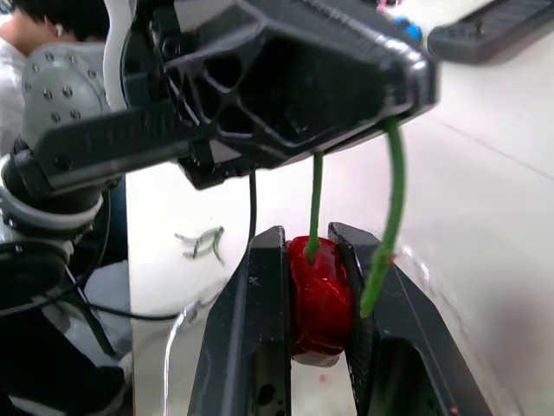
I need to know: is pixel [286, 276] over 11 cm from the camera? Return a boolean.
false
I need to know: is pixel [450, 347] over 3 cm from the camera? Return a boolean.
true
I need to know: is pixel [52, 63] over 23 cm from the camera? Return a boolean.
false
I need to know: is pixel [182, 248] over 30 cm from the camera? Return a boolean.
true
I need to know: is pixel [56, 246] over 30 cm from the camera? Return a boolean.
false
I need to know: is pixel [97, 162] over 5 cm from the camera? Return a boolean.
true
